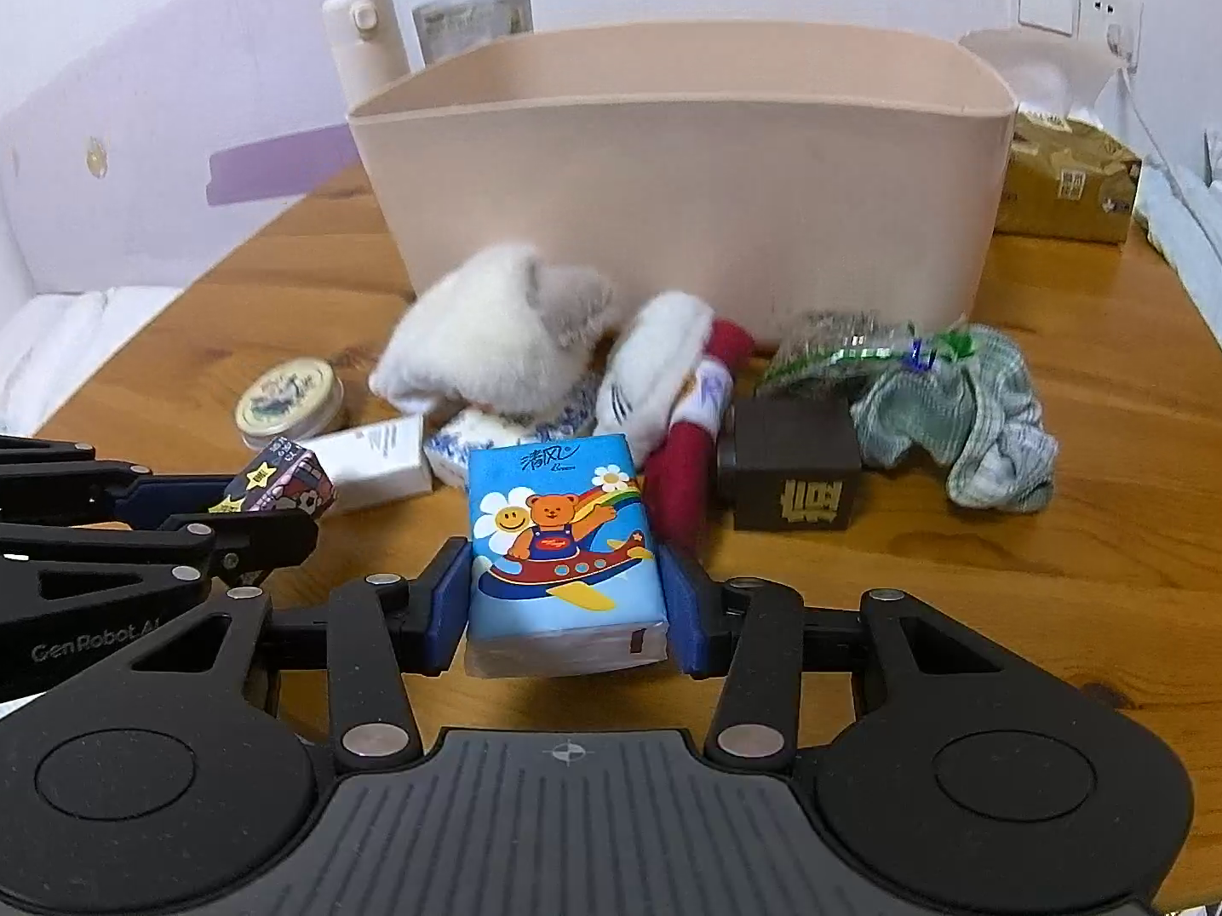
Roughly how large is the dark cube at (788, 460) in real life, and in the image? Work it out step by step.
True size ≈ 4.3 cm
Edge pixels: (788, 399), (788, 529)
Size in pixels = 529 - 399 = 130 px
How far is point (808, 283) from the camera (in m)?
0.232
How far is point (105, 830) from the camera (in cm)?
3.5
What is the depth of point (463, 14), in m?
0.496
